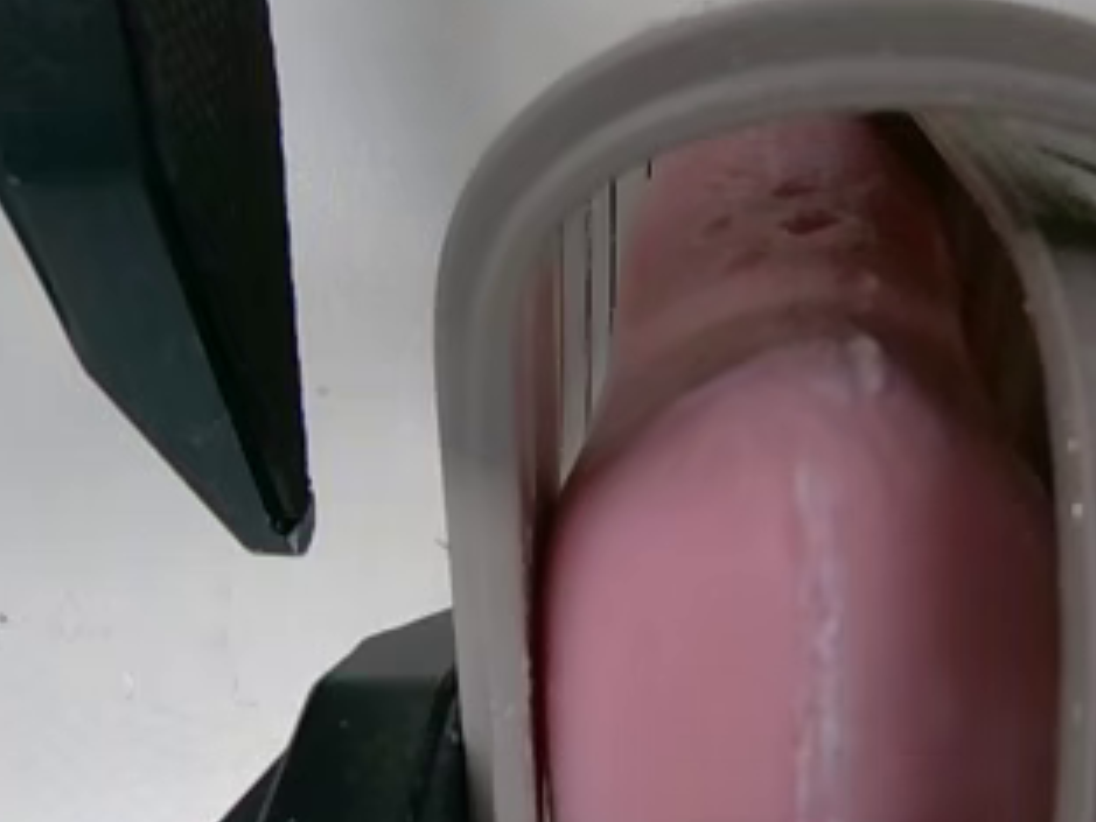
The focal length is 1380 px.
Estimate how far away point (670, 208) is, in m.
0.071
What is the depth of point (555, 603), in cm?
6.5
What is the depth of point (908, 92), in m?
0.065
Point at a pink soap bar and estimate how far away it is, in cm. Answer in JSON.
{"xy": [803, 550], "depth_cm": 5.6}
